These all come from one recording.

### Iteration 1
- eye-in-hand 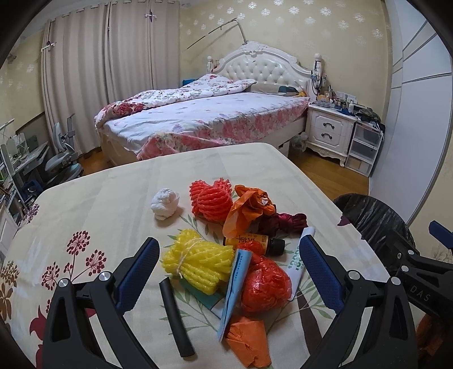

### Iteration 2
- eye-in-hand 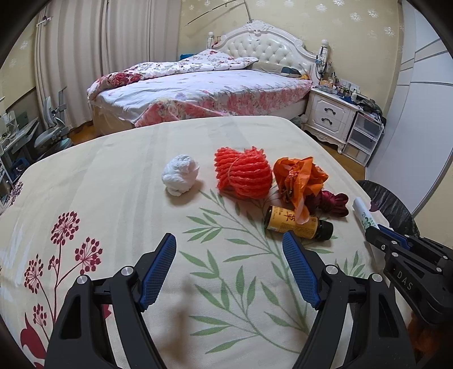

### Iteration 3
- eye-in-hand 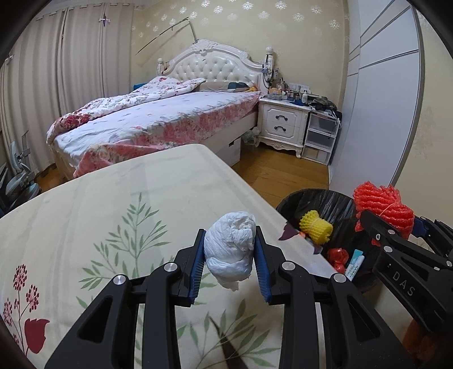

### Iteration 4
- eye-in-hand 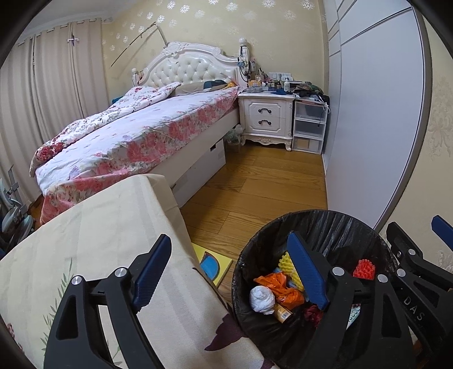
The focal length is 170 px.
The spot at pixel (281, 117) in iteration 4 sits 1.5 m from the camera.
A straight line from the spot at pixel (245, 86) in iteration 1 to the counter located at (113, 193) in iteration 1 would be 2.0 m long.
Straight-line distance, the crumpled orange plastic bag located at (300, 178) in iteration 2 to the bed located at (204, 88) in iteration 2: 0.7 m.
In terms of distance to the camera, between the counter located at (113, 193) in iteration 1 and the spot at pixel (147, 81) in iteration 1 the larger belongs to the spot at pixel (147, 81) in iteration 1.
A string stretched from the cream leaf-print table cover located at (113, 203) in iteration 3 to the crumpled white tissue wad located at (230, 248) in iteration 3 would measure 0.2 m.
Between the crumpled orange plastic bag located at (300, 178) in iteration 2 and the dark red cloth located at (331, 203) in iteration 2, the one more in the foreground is the crumpled orange plastic bag.
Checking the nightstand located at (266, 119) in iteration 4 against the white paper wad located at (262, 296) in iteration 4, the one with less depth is the white paper wad.
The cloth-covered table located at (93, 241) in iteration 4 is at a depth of 0.2 m.
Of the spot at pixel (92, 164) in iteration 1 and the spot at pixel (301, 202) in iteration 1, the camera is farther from the spot at pixel (92, 164) in iteration 1.
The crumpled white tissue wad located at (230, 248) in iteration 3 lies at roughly 0.1 m from the camera.
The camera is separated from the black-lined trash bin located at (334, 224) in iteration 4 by 0.3 m.
